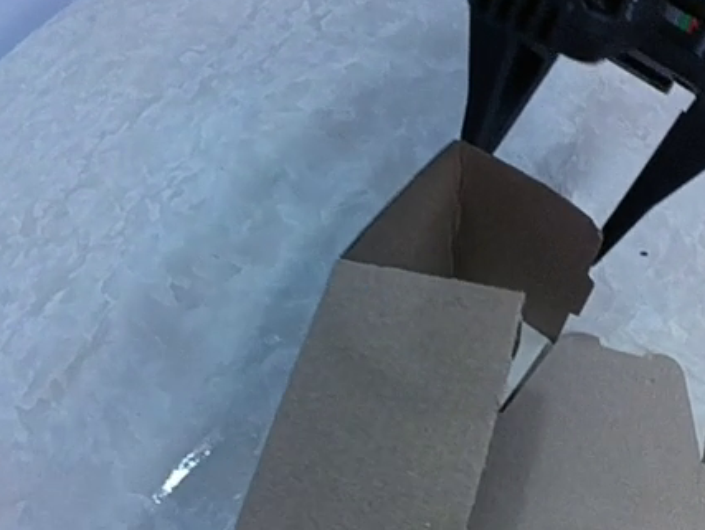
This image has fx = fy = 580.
How far does the spot at pixel (124, 129) sit from the spot at pixel (595, 509)? Report lengths in m.
Answer: Approx. 0.360m
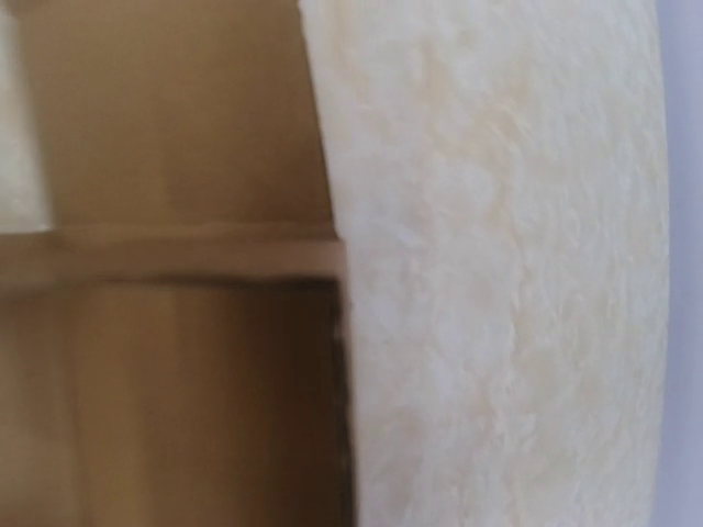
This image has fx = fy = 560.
How far does the spot at pixel (218, 227) sit from the spot at pixel (176, 497)? Report lengths in m.
Answer: Approx. 0.097m
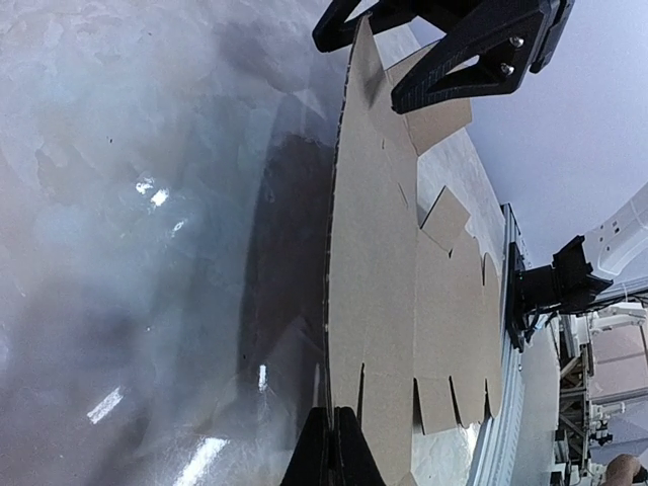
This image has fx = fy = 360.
How far does the spot at pixel (515, 61) sit from the spot at pixel (316, 211)? Report lengths in m.
Answer: Approx. 0.128m
